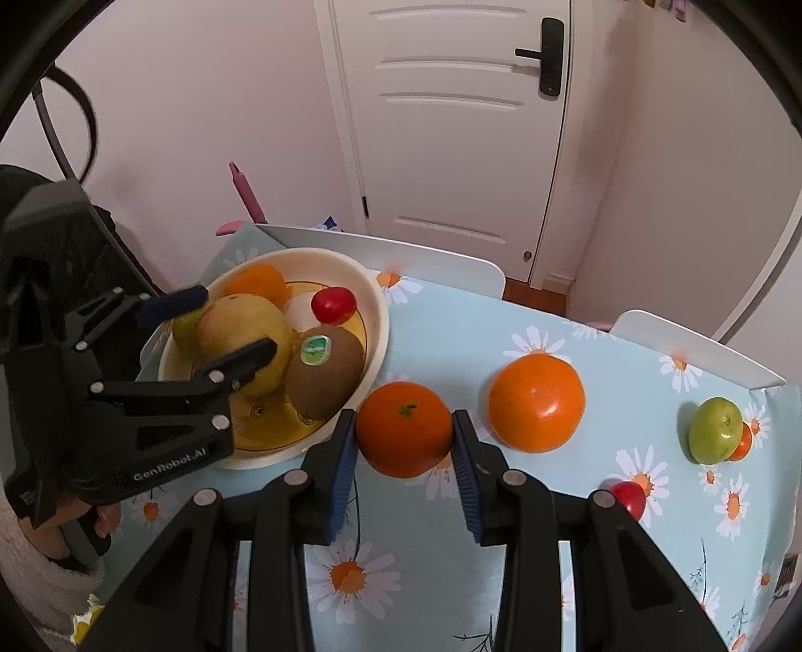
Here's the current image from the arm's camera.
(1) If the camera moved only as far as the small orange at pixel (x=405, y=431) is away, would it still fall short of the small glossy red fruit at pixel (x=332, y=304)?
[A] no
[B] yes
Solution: B
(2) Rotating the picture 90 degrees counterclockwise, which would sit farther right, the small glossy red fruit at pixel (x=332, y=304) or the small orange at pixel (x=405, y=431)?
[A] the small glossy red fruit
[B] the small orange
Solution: B
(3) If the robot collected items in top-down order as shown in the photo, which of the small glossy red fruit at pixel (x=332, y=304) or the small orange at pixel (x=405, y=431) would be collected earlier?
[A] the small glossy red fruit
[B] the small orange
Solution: A
